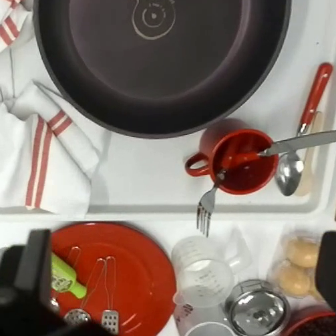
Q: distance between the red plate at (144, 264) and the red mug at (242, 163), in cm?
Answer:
Between the red plate at (144, 264) and the red mug at (242, 163), the distance is 22.2cm.
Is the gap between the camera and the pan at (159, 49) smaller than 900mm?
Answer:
Yes.
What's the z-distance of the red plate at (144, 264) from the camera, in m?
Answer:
The red plate at (144, 264) lies at roughly 0.762m from the camera.
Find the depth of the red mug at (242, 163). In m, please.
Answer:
The red mug at (242, 163) sits 0.679m from the camera.
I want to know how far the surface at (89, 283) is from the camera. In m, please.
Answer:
The surface at (89, 283) appears at a camera distance of 0.768m.
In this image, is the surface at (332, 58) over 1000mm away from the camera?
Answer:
No.
